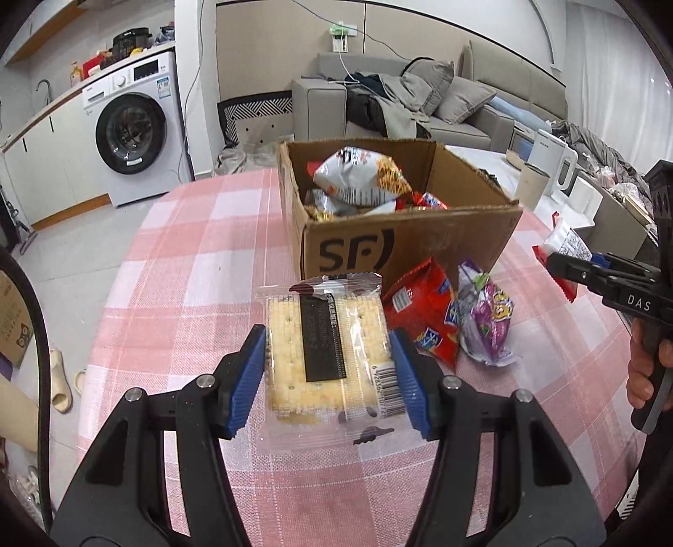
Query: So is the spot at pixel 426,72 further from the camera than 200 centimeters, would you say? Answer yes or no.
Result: no
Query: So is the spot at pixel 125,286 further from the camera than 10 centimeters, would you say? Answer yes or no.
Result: yes
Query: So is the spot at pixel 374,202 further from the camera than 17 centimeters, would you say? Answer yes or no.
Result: yes
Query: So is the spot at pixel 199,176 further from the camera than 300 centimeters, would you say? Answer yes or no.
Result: no
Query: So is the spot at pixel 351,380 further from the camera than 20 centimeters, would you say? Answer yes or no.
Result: no
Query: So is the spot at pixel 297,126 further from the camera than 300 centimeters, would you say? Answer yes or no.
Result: no
